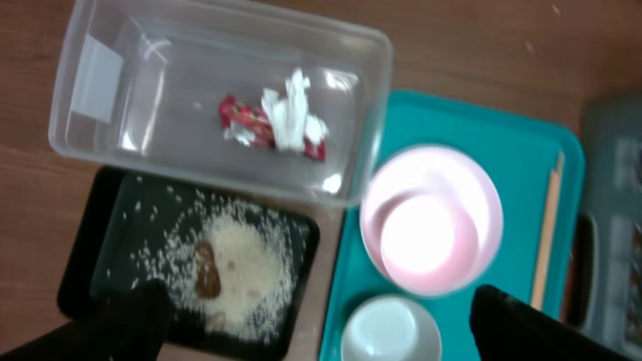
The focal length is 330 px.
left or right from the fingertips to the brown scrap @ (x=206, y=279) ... left
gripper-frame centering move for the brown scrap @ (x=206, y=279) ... left 6 inches, down 8 inches
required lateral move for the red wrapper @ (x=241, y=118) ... left
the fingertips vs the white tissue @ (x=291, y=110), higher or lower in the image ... lower
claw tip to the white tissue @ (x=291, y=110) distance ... 12 inches
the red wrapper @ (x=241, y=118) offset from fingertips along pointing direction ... 12 inches
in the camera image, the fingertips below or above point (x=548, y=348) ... above
